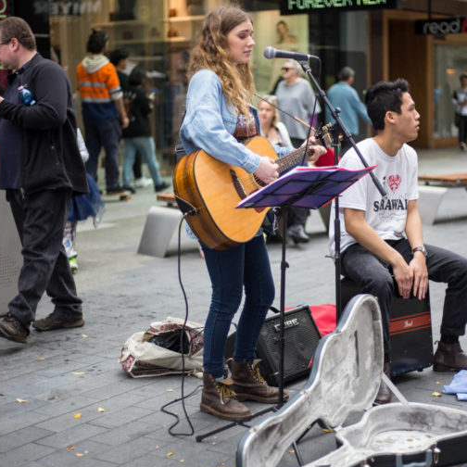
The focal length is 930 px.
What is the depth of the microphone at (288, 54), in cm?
430.9
